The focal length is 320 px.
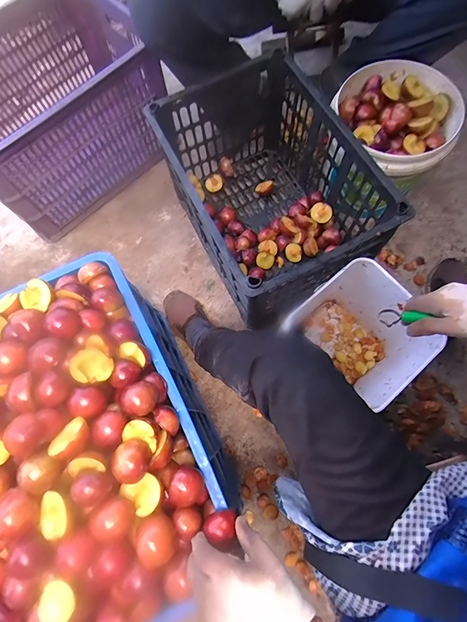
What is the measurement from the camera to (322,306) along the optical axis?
838 mm

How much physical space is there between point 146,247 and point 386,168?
63.3 centimetres

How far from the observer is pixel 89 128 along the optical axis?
30.31 inches

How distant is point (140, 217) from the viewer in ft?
3.13

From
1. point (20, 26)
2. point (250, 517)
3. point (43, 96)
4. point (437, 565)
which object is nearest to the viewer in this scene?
point (437, 565)

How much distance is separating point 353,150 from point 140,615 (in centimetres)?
81.4

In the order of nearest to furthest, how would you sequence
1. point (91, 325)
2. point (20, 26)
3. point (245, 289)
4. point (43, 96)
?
point (91, 325) < point (245, 289) < point (20, 26) < point (43, 96)

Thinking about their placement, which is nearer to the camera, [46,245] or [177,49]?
[177,49]

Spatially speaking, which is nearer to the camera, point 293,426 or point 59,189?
point 293,426

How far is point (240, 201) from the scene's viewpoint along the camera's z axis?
924mm

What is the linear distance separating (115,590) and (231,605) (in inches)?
5.97

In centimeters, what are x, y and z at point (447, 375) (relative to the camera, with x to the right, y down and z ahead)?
(51.3, 15.5, 77.3)

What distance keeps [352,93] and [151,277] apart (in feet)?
2.17

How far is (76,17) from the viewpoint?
855 millimetres

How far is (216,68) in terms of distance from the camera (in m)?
0.79

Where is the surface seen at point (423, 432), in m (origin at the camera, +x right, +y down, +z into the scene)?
(0.421, 0.269, 0.718)

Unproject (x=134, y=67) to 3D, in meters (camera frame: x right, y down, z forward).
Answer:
(-0.222, -0.546, 0.722)

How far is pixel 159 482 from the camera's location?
1.399 ft

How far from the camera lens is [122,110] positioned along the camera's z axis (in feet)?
2.61

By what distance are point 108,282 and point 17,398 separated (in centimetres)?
22.4

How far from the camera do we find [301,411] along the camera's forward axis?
35.7 cm

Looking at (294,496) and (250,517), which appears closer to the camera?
(294,496)

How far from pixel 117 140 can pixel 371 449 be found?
2.970 ft
